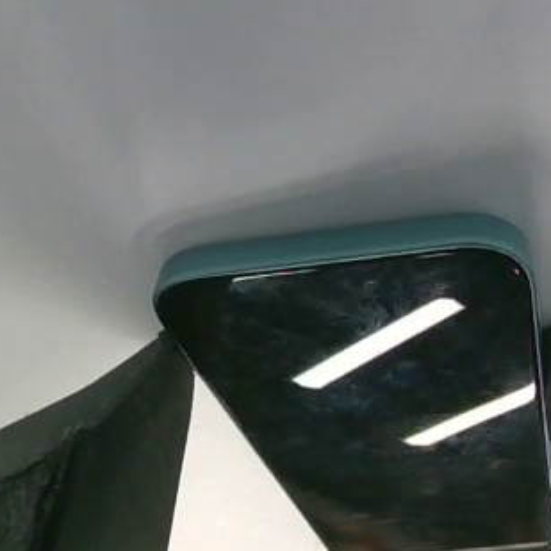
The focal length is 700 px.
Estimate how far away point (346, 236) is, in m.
0.121
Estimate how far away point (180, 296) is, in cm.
12.5
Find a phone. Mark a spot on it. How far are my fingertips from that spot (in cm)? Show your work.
Where the fingertips would meet: at (370, 343), depth ~ 14.9 cm
Phone: at (366, 352), depth ~ 13.7 cm
Forward = object depth - fingertip depth = 13.7 - 14.9 = -1.2 cm
Right of the fingertips ~ -0.1 cm
Down from the fingertips ~ 0.0 cm
Total distance = sqrt(forward**2 + right**2 + down**2) = sqrt((-1.2)**2 + (-0.1)**2 + 0.0**2) = 1.2 cm
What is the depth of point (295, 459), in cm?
16.5
